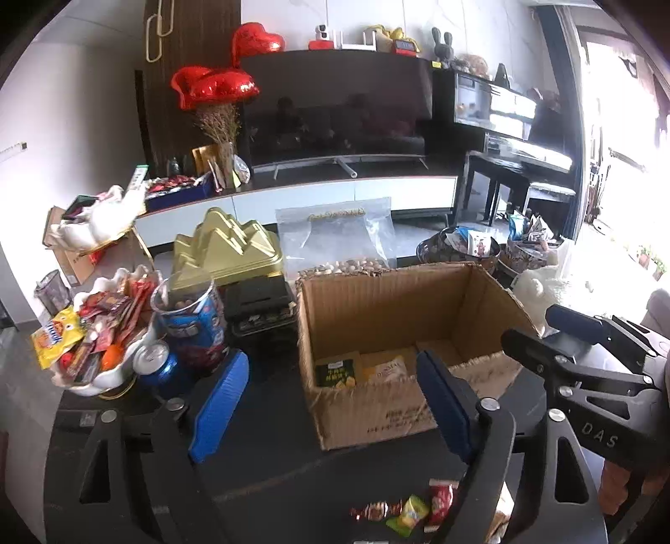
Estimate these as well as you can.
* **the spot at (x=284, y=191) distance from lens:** 1244 mm
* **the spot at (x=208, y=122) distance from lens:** 1091 mm
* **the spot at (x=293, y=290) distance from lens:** 430 mm
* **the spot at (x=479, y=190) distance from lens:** 1763 mm
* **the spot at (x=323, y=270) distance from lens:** 478 mm
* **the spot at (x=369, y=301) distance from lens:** 318 mm
